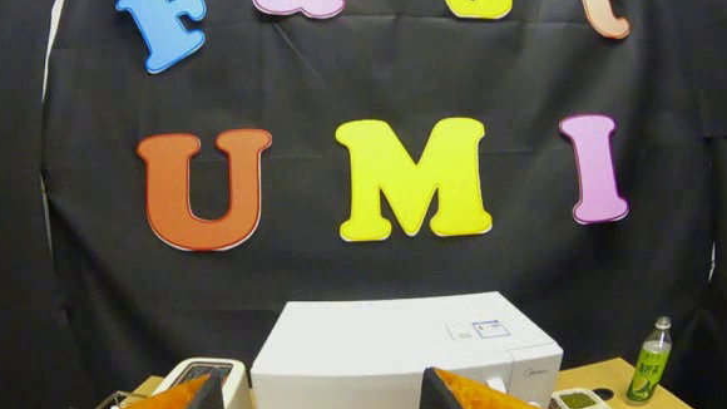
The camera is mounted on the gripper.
farthest of the point at (x=347, y=385) and the point at (x=654, y=74) = point at (x=654, y=74)
depth at the point at (x=636, y=377) (centimeters) = 54.1
depth of the point at (x=152, y=364) (centimeters) = 78.7
range to the point at (x=31, y=68) (centimeters) = 65.0
the point at (x=654, y=74) ↔ the point at (x=31, y=68) distance (centimeters) = 156.5
the point at (x=141, y=281) camera distance (centimeters) = 76.9
